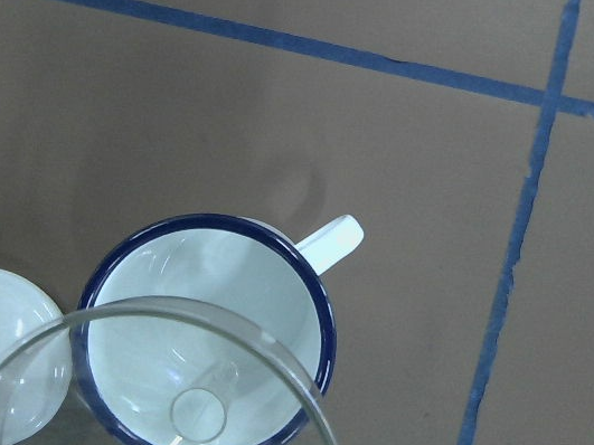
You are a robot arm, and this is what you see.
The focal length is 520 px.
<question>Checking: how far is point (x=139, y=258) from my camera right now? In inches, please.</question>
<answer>8.6 inches</answer>
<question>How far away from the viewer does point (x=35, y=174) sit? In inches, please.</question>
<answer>12.2 inches</answer>
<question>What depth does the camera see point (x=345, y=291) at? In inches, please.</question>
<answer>12.3 inches</answer>
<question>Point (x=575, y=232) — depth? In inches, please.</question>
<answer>12.2 inches</answer>
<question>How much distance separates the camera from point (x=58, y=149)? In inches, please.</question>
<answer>12.1 inches</answer>
